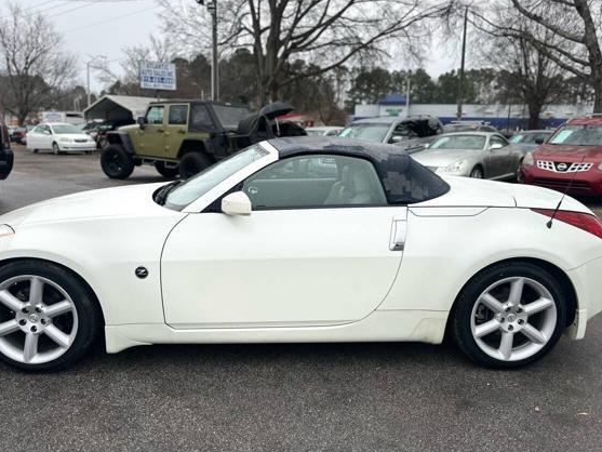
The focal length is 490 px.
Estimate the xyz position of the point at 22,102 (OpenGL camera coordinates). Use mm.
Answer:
(-23367, 10375, -40201)

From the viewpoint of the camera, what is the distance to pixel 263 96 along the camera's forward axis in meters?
23.9

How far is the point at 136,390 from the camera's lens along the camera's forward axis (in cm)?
278

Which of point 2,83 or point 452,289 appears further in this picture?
point 2,83

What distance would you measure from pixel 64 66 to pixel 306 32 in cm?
2922

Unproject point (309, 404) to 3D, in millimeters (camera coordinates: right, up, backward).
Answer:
(46, -973, -2708)

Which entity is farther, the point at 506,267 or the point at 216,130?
the point at 216,130

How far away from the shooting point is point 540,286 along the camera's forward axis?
3034 mm

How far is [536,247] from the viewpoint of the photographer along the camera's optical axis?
3.00 m

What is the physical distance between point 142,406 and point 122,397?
148 millimetres

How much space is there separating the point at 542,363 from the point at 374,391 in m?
1.19

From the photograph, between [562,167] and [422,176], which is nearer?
[422,176]

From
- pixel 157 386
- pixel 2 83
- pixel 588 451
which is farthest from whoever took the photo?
pixel 2 83

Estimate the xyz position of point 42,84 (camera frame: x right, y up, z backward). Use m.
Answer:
(-22.50, 12.29, -41.82)

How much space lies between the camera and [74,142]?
72.5 feet

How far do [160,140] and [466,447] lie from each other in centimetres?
1010

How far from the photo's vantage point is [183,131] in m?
10.7

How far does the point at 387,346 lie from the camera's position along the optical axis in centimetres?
342

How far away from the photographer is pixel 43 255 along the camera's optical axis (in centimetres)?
276

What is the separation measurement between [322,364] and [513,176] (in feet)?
33.0

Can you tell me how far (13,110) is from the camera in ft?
169

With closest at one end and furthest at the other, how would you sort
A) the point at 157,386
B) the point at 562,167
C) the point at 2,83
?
the point at 157,386
the point at 562,167
the point at 2,83

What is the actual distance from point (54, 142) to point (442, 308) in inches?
917
